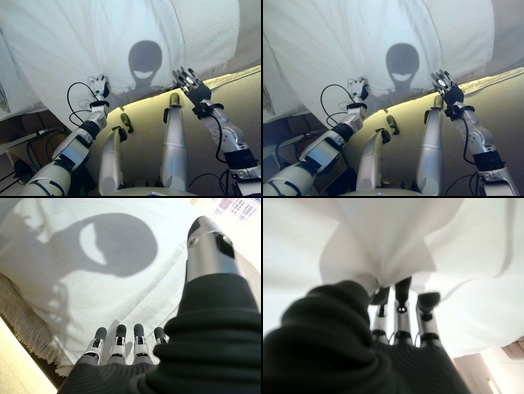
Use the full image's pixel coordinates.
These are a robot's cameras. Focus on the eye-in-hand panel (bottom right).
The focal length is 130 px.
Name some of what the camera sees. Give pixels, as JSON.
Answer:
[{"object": "sheet", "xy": [382, 259]}]

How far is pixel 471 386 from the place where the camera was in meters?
2.223
